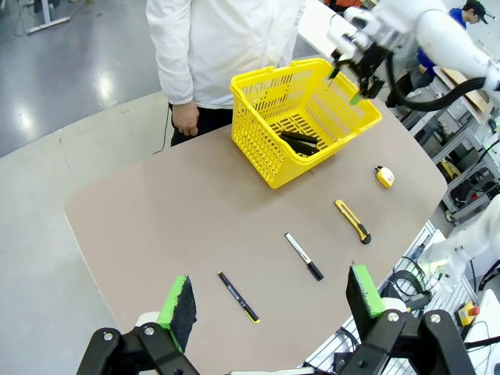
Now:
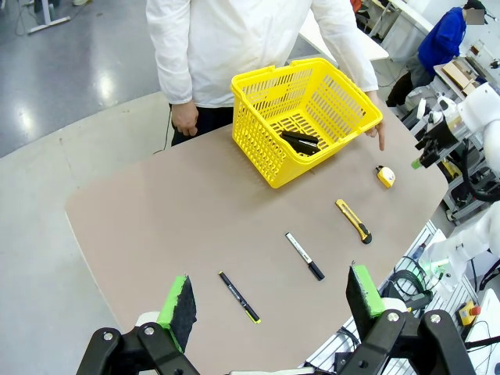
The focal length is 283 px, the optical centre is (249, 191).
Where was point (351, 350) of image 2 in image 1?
[351, 350]
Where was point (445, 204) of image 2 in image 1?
[444, 204]
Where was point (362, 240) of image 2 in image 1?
[362, 240]
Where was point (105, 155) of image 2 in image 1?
[104, 155]
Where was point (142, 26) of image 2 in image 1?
[142, 27]
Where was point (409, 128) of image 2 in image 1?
[409, 129]
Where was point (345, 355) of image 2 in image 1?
[344, 356]
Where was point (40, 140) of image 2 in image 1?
[39, 140]
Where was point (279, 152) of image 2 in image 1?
[278, 153]
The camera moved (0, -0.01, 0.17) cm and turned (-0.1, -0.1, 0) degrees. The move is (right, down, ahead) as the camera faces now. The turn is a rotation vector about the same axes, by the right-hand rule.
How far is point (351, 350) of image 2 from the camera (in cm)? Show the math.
Match in image 1: (351, 350)
Lens distortion: too large to triangulate
Estimated depth ≈ 68.6 cm
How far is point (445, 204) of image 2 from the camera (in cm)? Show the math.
Match in image 1: (444, 204)
Lens distortion: too large to triangulate
Estimated depth ≈ 224.0 cm
